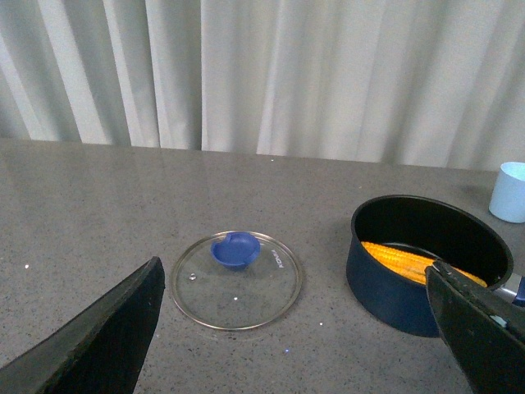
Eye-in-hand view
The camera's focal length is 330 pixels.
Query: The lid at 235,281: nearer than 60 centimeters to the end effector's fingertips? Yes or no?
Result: yes
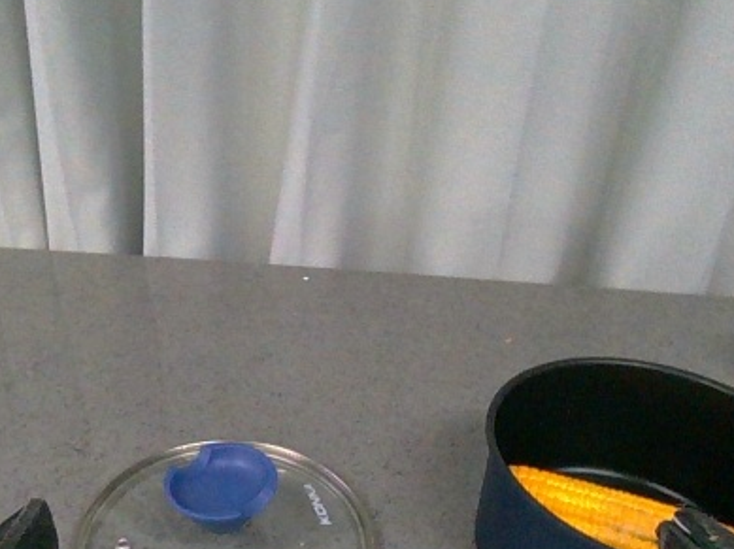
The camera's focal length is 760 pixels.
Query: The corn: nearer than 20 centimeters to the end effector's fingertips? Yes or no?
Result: no
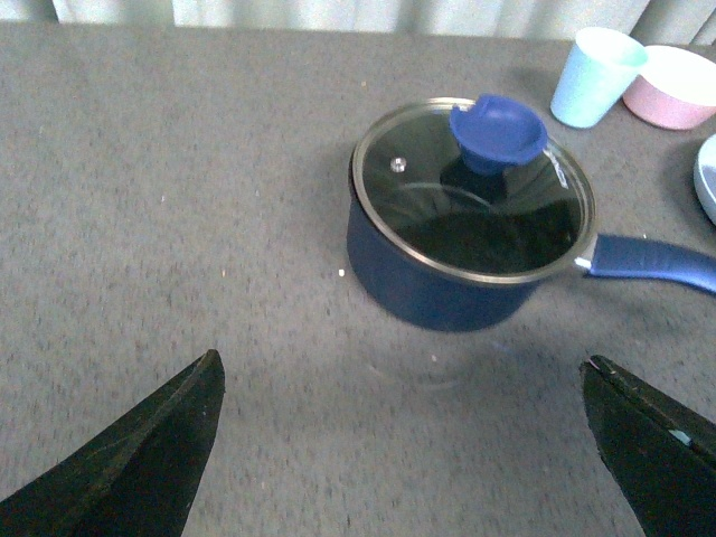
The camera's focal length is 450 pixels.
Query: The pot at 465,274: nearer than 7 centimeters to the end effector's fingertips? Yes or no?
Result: no
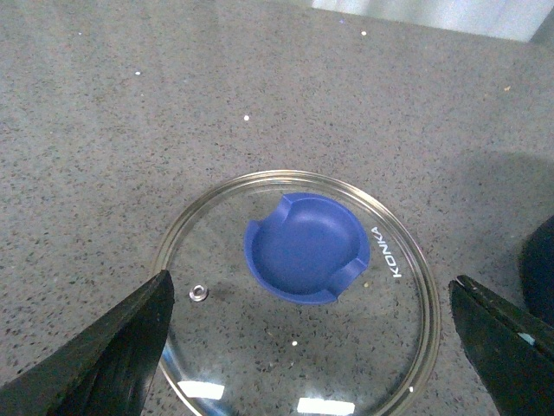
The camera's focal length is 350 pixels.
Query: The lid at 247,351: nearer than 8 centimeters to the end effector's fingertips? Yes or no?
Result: no
